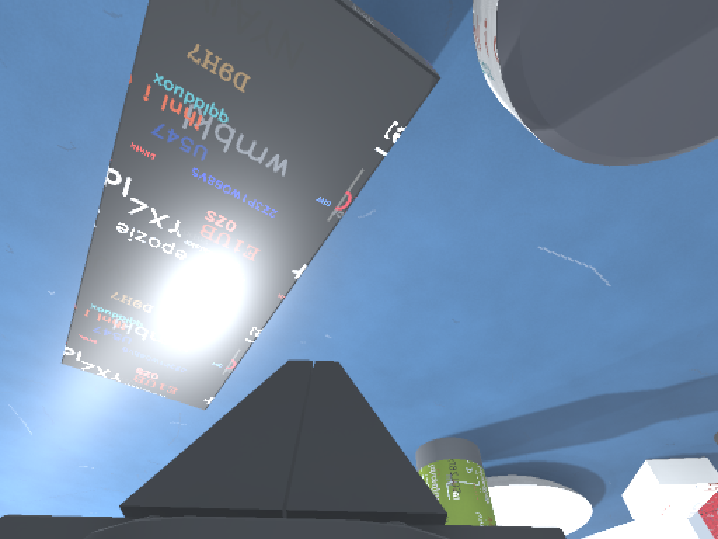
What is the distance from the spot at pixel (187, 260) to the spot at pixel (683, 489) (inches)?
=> Around 13.9in.
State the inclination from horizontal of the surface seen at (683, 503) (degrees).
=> Around 0 degrees.
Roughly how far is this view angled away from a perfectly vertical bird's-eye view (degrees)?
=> Around 38 degrees.
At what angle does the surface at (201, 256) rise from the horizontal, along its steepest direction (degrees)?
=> Around 0 degrees.
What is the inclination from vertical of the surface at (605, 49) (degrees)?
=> Around 90 degrees.
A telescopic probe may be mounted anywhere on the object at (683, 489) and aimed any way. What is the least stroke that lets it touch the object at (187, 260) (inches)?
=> Around 11.7in.
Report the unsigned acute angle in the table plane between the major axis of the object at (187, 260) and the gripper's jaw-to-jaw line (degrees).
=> Around 59 degrees.
